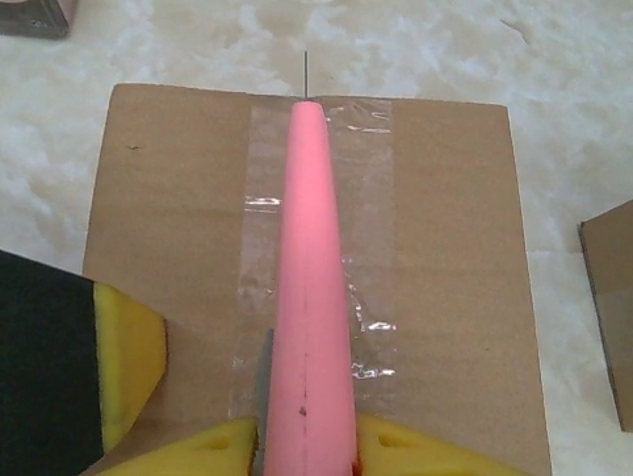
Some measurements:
How long would a straight line from the pink box cutter near (313, 255) to pixel (582, 200) be (m)? Just the number.

0.327

Is pixel (263, 293) out past 0.3 m from the camera? (Y/N)

N.

Please report the distance between the lens and the pink box cutter near (313, 255). Answer in m. Just the number.

0.090

what depth is pixel (214, 192) at
Answer in m. Just the number.

0.155

Guess how far pixel (143, 464) is from the lens. Answer in m. Just the number.

0.071

How far away from the viewer does pixel (582, 200) sit (m)? Just the number.

0.359

Out of pixel (11, 30) and pixel (527, 439), which is closer in?

pixel (527, 439)

